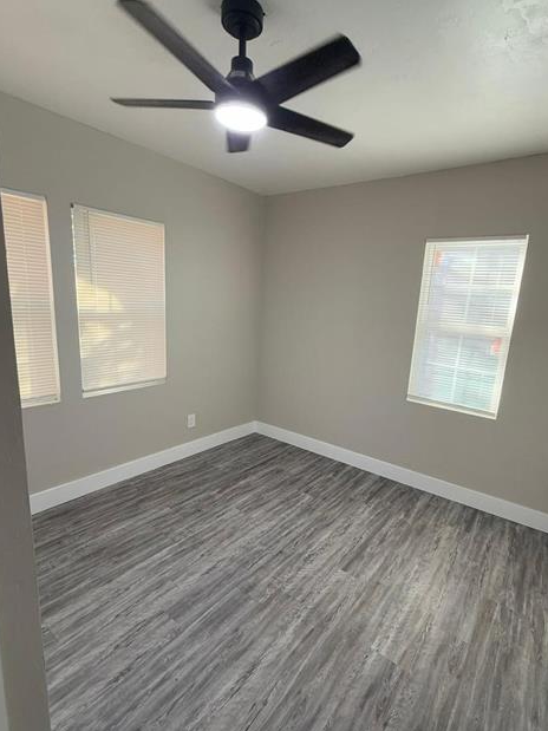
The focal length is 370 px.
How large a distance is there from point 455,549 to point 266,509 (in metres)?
1.36

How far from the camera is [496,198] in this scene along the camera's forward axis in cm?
261

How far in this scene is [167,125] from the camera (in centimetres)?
245

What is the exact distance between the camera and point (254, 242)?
3.97 metres

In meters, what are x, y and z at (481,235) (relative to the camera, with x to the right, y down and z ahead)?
(1.57, -0.98, 2.70)

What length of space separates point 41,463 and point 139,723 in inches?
73.1

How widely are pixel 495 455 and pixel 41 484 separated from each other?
11.1ft

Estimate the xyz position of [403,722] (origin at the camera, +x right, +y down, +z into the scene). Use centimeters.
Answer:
(51, 139, 135)

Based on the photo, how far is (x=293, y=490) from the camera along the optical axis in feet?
10.1

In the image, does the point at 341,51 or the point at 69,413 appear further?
the point at 69,413

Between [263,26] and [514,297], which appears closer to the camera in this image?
[263,26]

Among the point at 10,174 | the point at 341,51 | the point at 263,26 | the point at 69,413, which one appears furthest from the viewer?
the point at 69,413

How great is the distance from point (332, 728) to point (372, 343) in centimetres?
267

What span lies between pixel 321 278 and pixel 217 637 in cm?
299

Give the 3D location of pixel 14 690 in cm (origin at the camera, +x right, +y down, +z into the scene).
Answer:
(-73, 92, 105)

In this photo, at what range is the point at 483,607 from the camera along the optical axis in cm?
190

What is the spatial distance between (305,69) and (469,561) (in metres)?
2.75

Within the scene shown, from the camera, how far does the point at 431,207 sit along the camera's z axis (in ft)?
9.57

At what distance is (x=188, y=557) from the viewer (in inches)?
88.2

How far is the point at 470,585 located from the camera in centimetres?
206

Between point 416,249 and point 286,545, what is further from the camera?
point 416,249

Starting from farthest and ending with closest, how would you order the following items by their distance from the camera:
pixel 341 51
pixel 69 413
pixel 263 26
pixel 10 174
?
1. pixel 69 413
2. pixel 10 174
3. pixel 263 26
4. pixel 341 51

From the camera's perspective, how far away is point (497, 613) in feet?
6.12
